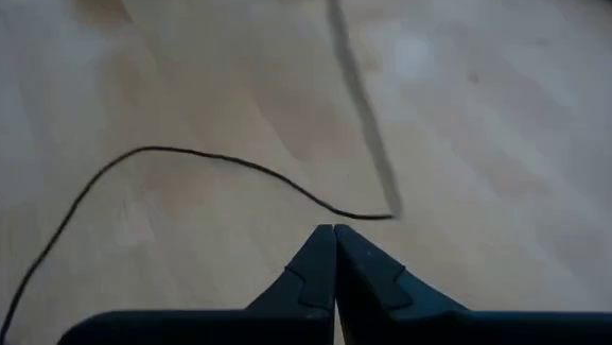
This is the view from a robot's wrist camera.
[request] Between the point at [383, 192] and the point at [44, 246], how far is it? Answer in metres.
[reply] 0.181 m
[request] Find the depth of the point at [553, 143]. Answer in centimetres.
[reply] 21.2 cm
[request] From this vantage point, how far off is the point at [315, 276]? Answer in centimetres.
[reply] 6.9 cm
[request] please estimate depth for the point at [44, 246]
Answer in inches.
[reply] 6.8 in
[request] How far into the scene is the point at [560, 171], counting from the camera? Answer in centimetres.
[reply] 20.2 cm
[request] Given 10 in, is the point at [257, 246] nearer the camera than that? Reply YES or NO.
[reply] YES
